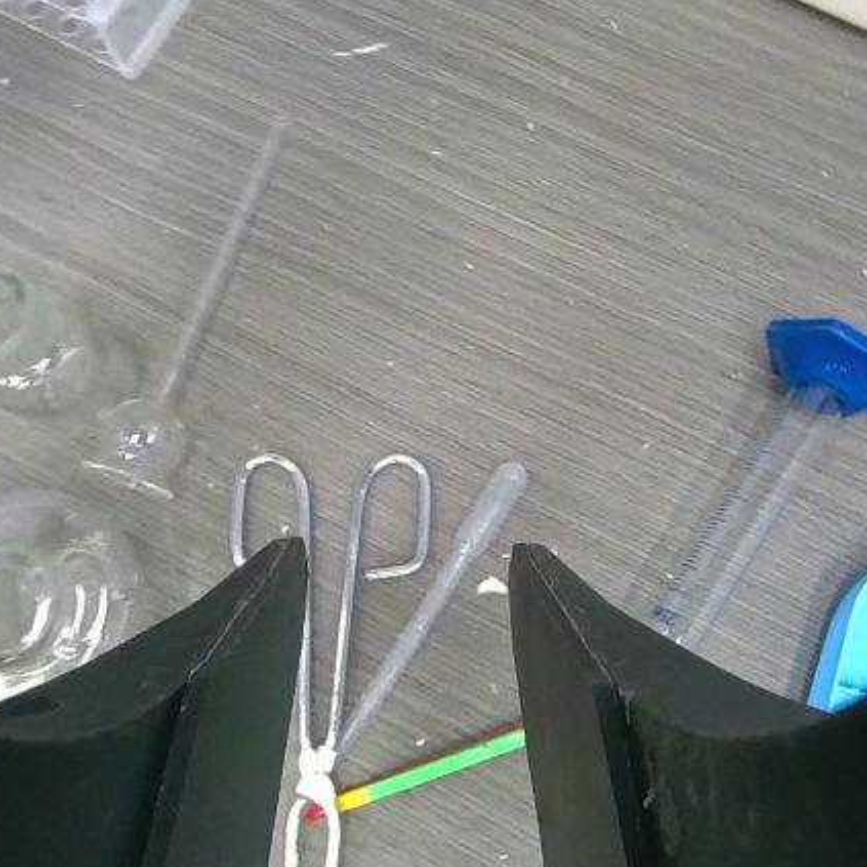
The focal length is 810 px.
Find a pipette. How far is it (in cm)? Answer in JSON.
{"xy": [503, 490], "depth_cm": 30.8}
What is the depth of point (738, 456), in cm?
31.6
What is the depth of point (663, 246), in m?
0.334
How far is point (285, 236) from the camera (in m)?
0.338
